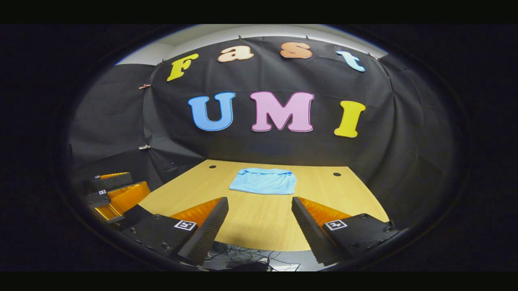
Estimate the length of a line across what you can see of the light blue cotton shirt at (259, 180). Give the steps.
True size ~ 36.6 cm
Edge pixels: (233, 180), (296, 182)
Size in pixels = sqrt((296 - 233)**2 + (182 - 180)**2) = 63 px
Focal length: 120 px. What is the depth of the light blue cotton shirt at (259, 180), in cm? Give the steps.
Distance from the camera = focal length * true size / size in pixels = 120 * 36.6 / 63 = 69.7 cm
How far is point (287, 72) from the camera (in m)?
0.506
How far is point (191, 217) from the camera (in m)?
0.083
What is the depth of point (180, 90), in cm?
58.9
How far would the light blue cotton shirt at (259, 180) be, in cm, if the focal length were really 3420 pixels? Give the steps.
Distance from the camera = focal length * true size / size in pixels = 3420 * 36.6 / 63 = 1986.9 cm
